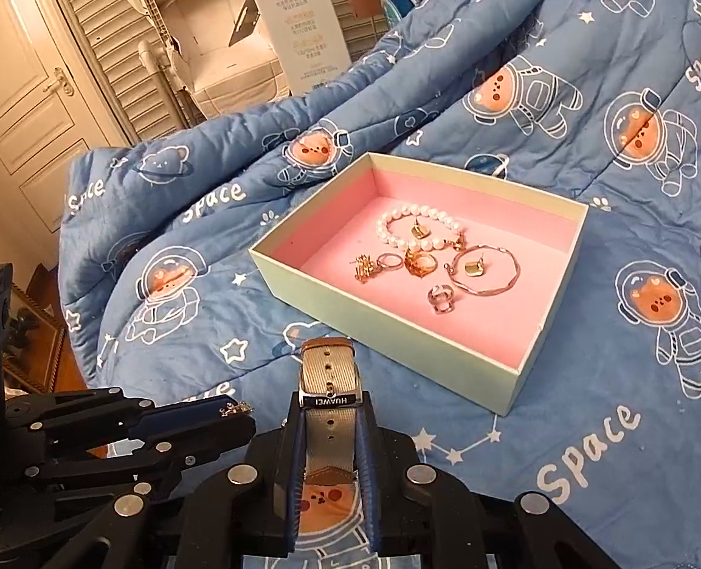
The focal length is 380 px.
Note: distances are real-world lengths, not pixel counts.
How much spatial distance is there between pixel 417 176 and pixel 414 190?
1.8cm

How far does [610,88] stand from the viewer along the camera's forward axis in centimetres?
24.2

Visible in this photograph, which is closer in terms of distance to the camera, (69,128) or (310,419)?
(310,419)

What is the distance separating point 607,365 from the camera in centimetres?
18.6

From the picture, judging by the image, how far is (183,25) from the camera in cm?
99.5

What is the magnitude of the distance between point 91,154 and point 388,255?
0.364 meters

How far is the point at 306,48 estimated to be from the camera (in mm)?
527

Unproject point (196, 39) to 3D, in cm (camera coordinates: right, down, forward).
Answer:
(-53.5, -89.8, 105.5)

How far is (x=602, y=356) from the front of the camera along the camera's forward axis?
0.191 meters

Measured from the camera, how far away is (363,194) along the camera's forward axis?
1.120 ft

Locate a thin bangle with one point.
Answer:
(487, 278)

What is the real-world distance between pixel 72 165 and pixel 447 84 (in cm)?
42.8

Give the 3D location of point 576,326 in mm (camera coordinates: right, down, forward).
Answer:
(148, 25, 211)

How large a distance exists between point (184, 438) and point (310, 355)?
81 mm

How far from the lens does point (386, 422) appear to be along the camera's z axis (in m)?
0.203

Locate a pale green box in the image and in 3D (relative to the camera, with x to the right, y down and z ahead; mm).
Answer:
(378, 333), at (16, 28, 217)

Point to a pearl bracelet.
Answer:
(417, 227)

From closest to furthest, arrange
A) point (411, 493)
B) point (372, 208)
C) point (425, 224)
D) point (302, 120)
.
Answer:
1. point (411, 493)
2. point (425, 224)
3. point (372, 208)
4. point (302, 120)

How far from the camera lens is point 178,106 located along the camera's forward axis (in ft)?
3.634

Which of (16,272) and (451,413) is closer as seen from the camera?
(451,413)
